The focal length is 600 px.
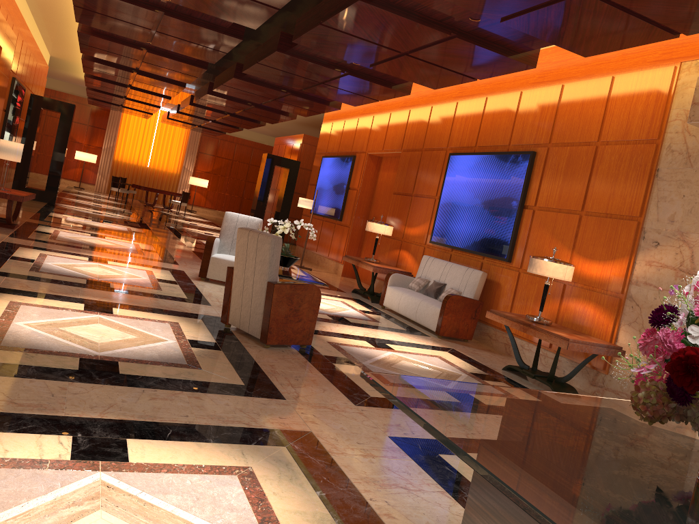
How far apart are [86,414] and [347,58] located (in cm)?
600

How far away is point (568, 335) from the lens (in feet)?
18.9

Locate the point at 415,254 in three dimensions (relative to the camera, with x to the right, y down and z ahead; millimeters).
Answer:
(1090, 282, 10007)

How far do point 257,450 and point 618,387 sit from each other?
4.32 metres

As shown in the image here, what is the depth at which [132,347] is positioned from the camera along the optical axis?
14.3ft

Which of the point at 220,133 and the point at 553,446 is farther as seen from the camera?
the point at 220,133

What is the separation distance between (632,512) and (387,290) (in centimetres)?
778

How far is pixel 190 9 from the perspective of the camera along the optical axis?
7.60 metres

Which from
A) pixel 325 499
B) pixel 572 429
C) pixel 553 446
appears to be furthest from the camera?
pixel 325 499

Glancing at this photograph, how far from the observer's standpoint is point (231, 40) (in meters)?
8.33

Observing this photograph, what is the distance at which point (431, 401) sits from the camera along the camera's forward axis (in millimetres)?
1889

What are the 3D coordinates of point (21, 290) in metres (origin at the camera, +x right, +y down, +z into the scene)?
(-2.89, 0.46, 5.33)

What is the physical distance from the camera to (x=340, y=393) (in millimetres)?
4354

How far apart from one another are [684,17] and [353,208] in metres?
8.57

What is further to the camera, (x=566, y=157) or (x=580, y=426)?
(x=566, y=157)

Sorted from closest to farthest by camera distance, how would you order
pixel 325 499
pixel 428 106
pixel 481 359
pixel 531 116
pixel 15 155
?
pixel 325 499 < pixel 481 359 < pixel 531 116 < pixel 15 155 < pixel 428 106

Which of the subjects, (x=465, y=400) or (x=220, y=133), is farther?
(x=220, y=133)

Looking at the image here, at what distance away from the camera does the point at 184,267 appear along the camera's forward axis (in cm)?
893

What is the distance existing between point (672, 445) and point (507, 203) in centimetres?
616

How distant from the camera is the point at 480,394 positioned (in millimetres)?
2114

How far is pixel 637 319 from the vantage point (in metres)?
5.95

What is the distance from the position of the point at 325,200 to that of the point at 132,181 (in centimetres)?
1517

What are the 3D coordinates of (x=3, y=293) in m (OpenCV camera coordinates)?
(-2.91, 0.47, 5.10)
